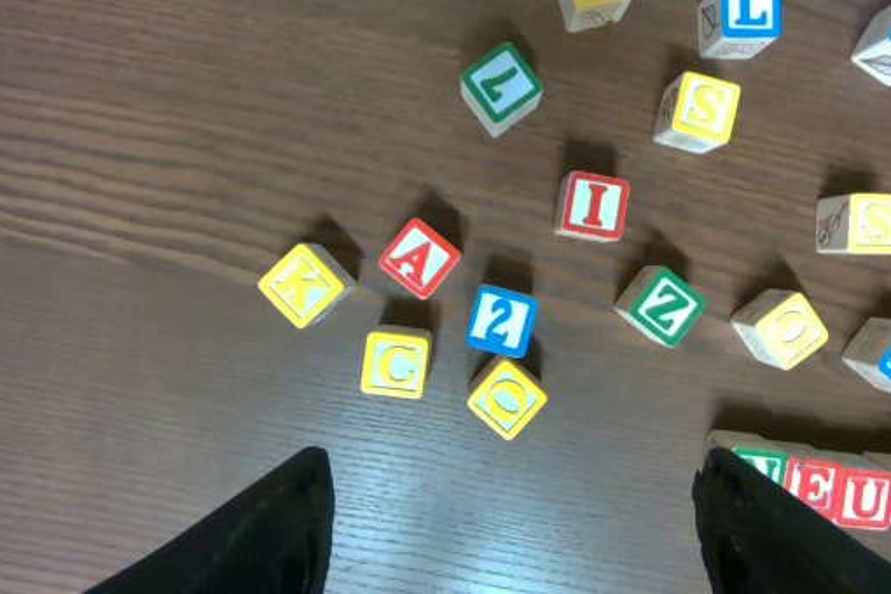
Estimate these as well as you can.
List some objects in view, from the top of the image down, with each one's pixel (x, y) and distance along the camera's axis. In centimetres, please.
green letter block: [500, 88]; 27.2 cm
yellow letter block: [697, 114]; 27.9 cm
red letter block: [591, 207]; 27.7 cm
red letter block: [420, 259]; 27.3 cm
yellow letter block: [308, 282]; 26.9 cm
green letter block: [657, 303]; 28.1 cm
yellow letter block: [781, 329]; 28.5 cm
yellow letter block: [397, 359]; 27.3 cm
yellow letter block: [505, 395]; 27.8 cm
red letter block: [818, 483]; 28.9 cm

